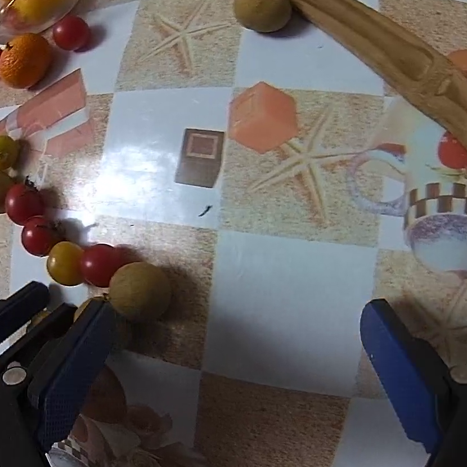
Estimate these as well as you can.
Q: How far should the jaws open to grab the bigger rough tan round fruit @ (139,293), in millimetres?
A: 26
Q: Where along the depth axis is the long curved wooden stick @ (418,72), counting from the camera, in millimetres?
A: 120
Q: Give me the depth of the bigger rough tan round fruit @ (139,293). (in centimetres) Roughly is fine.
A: 13
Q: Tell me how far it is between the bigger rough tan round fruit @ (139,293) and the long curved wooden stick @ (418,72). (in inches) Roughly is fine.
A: 6
